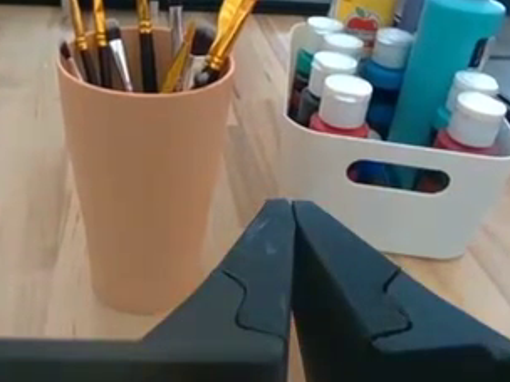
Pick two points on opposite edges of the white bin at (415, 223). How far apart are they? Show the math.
True size ≈ 12.6 cm
Edge pixels: (281, 170), (501, 194)
Size in pixels = √((501 − 281)² + (194 − 170)²) = 221 px
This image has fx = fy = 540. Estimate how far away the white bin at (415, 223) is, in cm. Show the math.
Depth = focal length × true size / size in pixels = 540 × 12.6 / 221 = 30.8 cm
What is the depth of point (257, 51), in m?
0.614
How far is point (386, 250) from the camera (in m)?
0.338
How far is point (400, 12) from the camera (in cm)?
40.7
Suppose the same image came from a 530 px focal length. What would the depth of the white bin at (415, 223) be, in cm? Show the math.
Depth = focal length × true size / size in pixels = 530 × 12.6 / 221 = 30.2 cm
